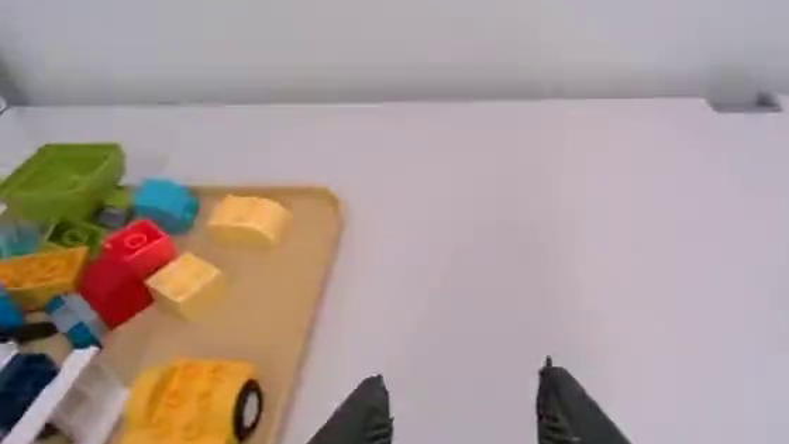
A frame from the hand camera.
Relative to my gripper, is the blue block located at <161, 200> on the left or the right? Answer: left
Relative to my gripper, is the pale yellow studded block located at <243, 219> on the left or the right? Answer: left
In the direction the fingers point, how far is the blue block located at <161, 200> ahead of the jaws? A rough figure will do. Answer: approx. 29 cm
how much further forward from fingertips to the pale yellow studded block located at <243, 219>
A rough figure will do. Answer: approx. 27 cm
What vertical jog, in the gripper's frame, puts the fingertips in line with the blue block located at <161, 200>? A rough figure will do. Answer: 10 cm down
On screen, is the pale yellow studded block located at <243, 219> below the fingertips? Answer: no
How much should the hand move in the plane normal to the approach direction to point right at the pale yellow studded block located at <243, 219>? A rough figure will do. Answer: 16 cm left / 11 cm down
